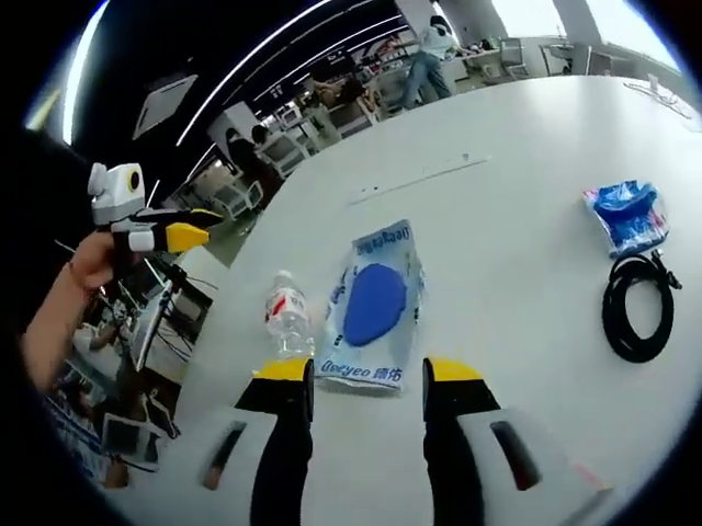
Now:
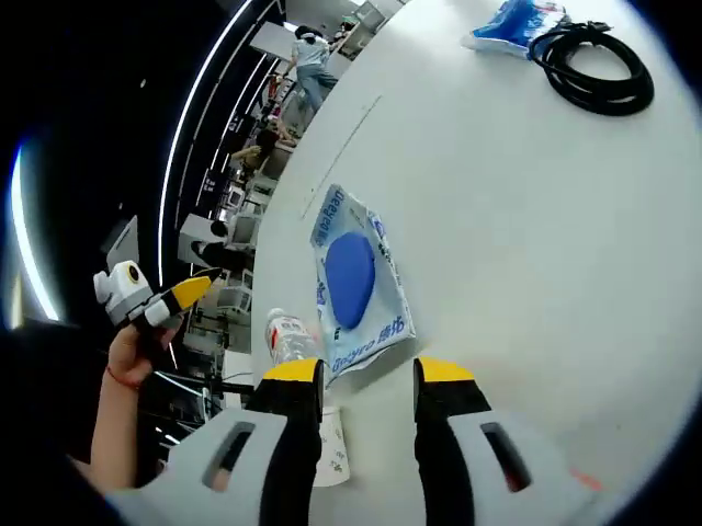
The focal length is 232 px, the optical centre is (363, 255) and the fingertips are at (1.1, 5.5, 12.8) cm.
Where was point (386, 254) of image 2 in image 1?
[416, 315]
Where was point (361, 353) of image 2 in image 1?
[354, 374]
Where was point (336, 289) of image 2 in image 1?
[355, 306]
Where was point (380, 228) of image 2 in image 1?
[422, 291]
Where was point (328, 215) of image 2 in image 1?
[384, 238]
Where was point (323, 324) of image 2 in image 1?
[327, 322]
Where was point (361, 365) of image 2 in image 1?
[350, 382]
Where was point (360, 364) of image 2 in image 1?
[350, 381]
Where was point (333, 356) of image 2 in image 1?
[327, 356]
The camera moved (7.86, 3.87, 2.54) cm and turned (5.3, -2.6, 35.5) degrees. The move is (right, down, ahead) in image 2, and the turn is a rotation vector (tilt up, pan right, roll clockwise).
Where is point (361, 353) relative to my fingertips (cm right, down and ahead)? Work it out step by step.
In image 1: (354, 374)
Lens distortion: too large to triangulate
Depth by eye ≈ 17.2 cm
Right of the camera ≈ -0.2 cm
Down from the camera ≈ 7.8 cm
Offset = (right, down, depth) - fingertips = (-0.2, 7.8, 17.2) - (1.1, 5.5, 12.8) = (-1.3, 2.3, 4.4) cm
Would closing now pinch that exact spot? no
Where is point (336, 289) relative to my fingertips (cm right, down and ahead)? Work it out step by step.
In image 1: (355, 306)
Lens distortion: small
Corrected for the turn = (355, 306) rotated by (-5.3, 2.6, -35.5) degrees = (403, 320)
Shift in x = 403 - 336 = 67 px
Pixels from centre = 403 - 363 = 40 px
Depth = (focal length × move right - pixels from centre × move ahead) / shift = (232 × 7.86 - 40 × 2.54) / 67 = (1823.52 - 101.6) / 67 = 1721.92 / 67 = 25.7 cm
Right of the camera ≈ -3.1 cm
Down from the camera ≈ 3.9 cm
Offset = (right, down, depth) - fingertips = (-3.1, 3.9, 25.7) - (1.1, 5.5, 12.8) = (-4.2, -1.6, 12.9) cm
Would closing now pinch that exact spot? no
